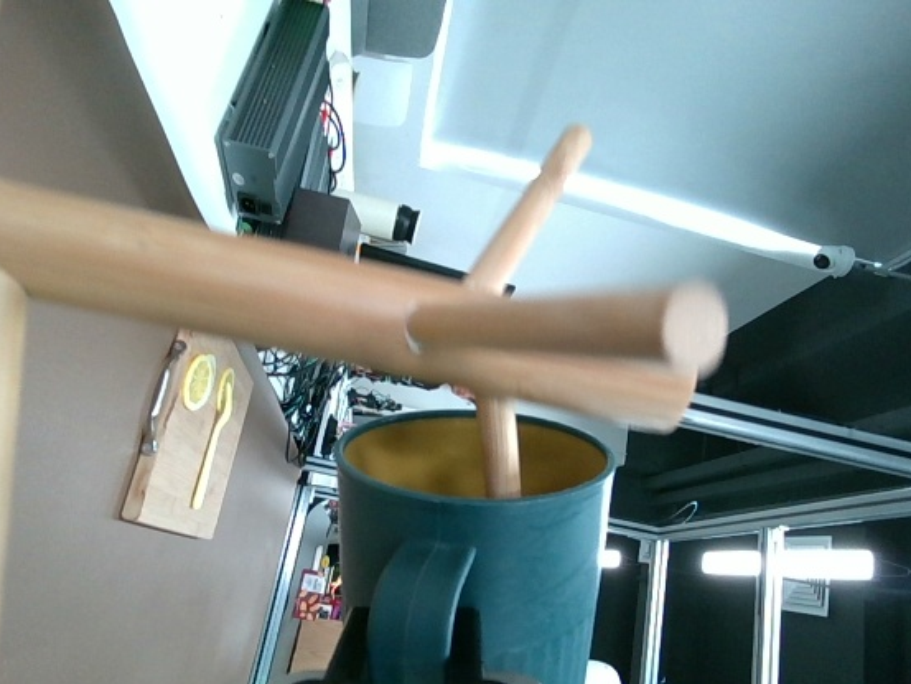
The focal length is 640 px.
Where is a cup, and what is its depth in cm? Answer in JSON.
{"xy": [432, 548], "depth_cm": 14.9}
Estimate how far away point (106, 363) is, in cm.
49.7
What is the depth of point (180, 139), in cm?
55.6
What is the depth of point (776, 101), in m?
2.624
